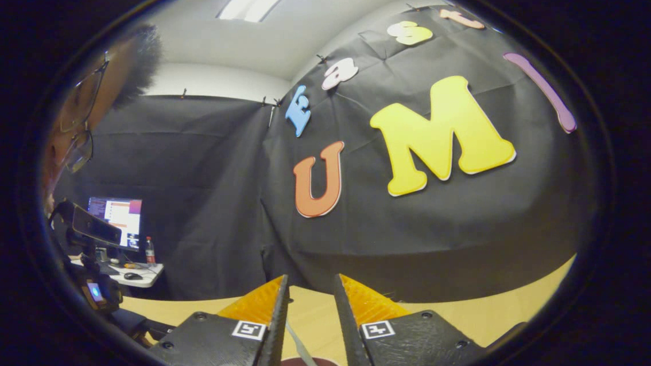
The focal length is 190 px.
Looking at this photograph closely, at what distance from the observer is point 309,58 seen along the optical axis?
6.137 feet

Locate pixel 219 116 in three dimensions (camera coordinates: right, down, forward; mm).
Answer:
(-755, -569, 1092)

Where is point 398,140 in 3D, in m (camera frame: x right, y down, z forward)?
(0.202, -0.135, 0.473)

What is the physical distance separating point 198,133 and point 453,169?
1.347 metres

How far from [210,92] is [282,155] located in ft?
4.382

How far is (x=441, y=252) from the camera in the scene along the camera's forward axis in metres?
0.314

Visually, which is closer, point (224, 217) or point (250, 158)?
point (224, 217)

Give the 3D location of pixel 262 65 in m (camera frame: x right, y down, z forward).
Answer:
(-0.784, -1.774, 1.838)

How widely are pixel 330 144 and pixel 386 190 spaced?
0.337 meters

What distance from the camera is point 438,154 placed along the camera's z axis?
1.229ft

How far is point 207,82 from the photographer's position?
138.5 centimetres

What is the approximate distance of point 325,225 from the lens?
0.625 metres

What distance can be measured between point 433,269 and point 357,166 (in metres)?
0.404

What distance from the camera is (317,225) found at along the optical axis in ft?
2.156

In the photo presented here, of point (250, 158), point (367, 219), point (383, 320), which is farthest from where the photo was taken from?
point (250, 158)

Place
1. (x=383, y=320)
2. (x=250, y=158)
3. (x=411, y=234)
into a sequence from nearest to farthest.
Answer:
(x=383, y=320) < (x=411, y=234) < (x=250, y=158)

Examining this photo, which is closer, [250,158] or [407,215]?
[407,215]

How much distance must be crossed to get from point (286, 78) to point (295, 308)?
2777 millimetres

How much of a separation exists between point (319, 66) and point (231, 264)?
143.9 centimetres

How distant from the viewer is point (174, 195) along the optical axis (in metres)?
0.820

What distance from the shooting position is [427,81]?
16.01 inches

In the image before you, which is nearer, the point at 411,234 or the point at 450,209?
the point at 450,209

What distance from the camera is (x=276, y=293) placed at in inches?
3.91
